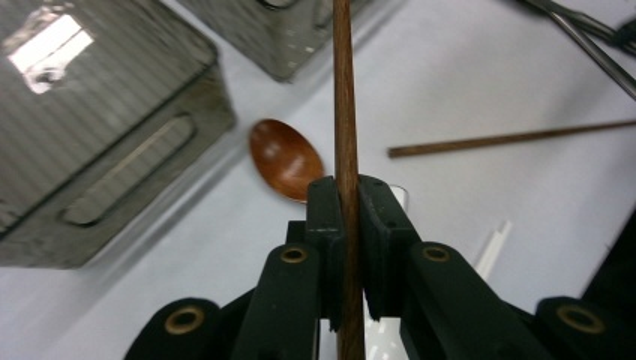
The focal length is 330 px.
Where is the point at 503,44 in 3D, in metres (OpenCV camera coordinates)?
(0.161, -0.118, 0.281)

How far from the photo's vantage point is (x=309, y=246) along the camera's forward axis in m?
0.074

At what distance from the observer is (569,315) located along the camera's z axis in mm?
55

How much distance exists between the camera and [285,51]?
0.224 metres

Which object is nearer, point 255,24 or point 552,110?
point 255,24

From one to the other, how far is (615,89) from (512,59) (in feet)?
0.296

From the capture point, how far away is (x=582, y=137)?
0.260 metres

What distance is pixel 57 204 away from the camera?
0.500 ft

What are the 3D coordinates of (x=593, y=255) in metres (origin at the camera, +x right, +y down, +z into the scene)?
(0.199, 0.055, 0.234)

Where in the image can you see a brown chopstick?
(342, 98)

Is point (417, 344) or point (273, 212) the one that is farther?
point (273, 212)

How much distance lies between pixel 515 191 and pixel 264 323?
24.8cm

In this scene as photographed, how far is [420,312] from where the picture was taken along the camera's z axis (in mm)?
65

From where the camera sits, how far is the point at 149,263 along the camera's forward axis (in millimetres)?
215

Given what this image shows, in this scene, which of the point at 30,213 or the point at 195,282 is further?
the point at 195,282

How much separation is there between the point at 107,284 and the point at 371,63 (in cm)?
25.0

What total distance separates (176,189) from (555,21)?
350 mm

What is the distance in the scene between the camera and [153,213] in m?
0.223
